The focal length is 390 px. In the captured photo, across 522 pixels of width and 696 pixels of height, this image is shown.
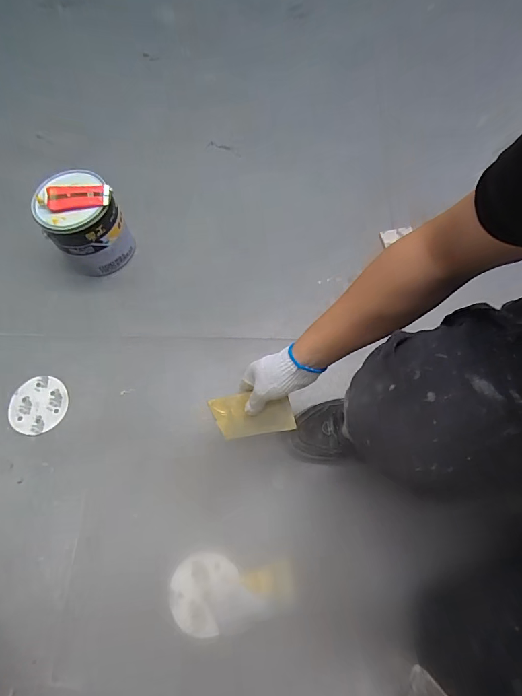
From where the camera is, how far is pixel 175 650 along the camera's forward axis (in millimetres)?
620

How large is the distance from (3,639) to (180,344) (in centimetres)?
57.8

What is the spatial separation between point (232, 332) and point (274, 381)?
322mm

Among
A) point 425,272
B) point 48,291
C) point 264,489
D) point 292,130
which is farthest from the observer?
point 292,130

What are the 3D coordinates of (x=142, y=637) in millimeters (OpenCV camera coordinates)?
(-196, 476, 635)

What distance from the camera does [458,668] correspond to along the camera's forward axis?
46.1 centimetres

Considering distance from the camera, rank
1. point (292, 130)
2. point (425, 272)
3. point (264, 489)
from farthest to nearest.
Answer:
point (292, 130) → point (264, 489) → point (425, 272)

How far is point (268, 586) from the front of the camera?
2.055 feet

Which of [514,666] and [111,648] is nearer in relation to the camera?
[514,666]

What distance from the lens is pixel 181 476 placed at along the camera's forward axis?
2.362 ft

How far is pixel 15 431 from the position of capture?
2.554 feet

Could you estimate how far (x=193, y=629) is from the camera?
62.6 cm

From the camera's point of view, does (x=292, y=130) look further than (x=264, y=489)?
Yes

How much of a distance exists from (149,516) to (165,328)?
0.380 m

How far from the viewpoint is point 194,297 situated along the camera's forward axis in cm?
89.9

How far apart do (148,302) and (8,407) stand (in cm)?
36.1

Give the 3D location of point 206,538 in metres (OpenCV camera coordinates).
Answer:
(-0.096, 0.330, 0.670)

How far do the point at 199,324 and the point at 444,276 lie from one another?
21.66 inches

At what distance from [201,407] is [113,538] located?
10.84 inches

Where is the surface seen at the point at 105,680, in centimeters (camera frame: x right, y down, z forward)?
(-24.8, 53.0, 61.3)

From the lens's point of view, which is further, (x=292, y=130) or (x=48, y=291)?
(x=292, y=130)

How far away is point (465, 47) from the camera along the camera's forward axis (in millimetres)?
1173

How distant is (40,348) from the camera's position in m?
0.854
